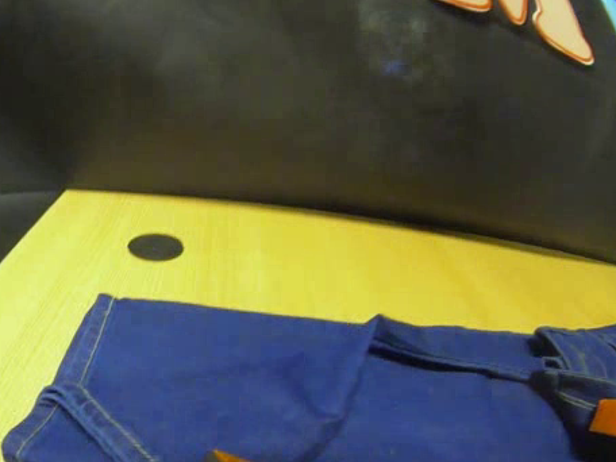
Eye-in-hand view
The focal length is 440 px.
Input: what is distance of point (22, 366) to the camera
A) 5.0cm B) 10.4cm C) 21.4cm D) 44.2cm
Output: C)
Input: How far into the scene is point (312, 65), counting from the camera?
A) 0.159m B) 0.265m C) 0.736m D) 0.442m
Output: D)
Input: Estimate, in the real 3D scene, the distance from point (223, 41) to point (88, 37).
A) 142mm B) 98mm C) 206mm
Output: A)
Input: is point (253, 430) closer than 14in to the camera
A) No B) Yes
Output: B)
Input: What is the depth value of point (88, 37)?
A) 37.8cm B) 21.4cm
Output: A)
